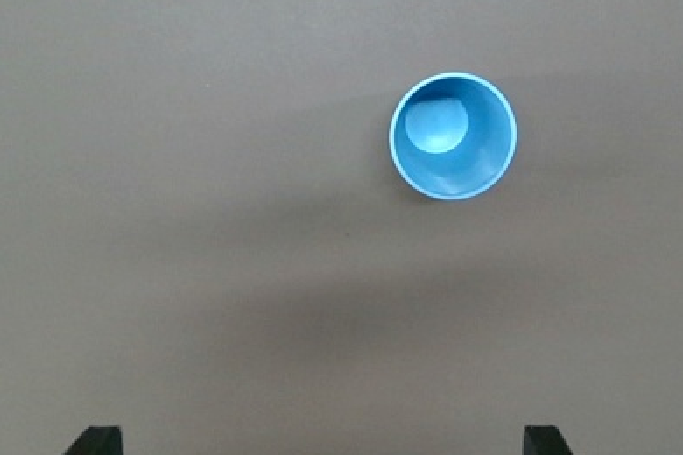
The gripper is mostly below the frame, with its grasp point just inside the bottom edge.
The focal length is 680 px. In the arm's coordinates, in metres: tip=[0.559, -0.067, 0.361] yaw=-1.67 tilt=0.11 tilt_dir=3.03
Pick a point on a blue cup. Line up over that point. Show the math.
Blue cup: at (454, 128)
Going straight down, the gripper lands at: (355, 168)
Error right in the image ≈ 0.076 m
Error up in the image ≈ 0.031 m
Image right, in the arm's axes = (cos(yaw), sin(yaw)) = (cos(-1.67), sin(-1.67)) = (-0.099, -0.995)
Image up, in the arm's axes = (-sin(yaw), cos(yaw)) = (0.995, -0.099)
Move = error right * image right + error up * image up = 0.076 * (-0.099, -0.995) + 0.031 * (0.995, -0.099) = (0.023, -0.079) m
New position = tip + move = (0.559, -0.067) + (0.023, -0.079) = (0.582, -0.146) m
Distance to move = sqrt(0.023^2 + (-0.079)^2) = 0.082 m
Already lined up (within 0.02 m)? 0.082 >= 0.02, so no
